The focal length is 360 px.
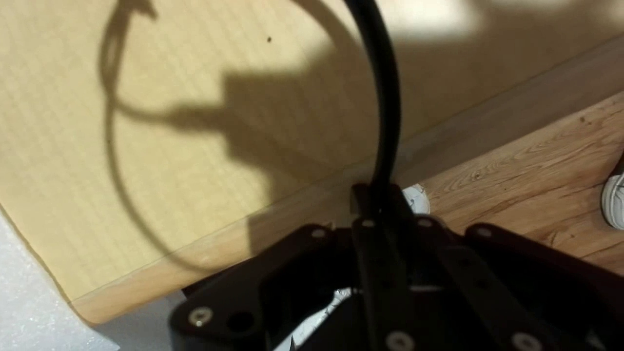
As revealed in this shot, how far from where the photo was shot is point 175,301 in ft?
0.731

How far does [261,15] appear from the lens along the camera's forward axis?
161mm

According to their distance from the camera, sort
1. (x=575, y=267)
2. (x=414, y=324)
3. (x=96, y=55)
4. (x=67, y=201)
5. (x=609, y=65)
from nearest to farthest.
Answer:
(x=414, y=324), (x=575, y=267), (x=609, y=65), (x=96, y=55), (x=67, y=201)

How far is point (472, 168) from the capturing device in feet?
3.154

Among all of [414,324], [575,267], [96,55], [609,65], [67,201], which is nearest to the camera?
[414,324]

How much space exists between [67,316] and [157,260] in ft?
0.244

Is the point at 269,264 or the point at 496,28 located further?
the point at 496,28

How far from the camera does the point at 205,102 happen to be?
0.175 metres

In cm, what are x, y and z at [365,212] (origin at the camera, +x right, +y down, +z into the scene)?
(2.0, 1.4, 13.9)

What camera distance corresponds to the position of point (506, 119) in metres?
0.153

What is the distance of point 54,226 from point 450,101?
225mm

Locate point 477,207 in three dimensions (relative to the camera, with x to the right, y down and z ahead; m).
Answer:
(0.450, 0.086, 0.987)

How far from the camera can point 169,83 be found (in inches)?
6.93

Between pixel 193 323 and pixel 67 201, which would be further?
pixel 67 201

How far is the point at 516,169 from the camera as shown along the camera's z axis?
0.943 meters

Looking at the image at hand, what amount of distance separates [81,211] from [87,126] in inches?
1.95

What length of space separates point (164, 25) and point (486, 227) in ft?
0.541

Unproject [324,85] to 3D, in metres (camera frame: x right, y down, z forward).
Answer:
(0.005, -0.042, 0.163)

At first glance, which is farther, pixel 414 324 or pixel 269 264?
pixel 269 264

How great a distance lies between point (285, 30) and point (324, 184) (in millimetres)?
73

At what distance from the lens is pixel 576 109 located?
5.81 inches

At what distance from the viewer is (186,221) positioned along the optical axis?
19.2 cm

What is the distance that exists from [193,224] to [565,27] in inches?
7.52
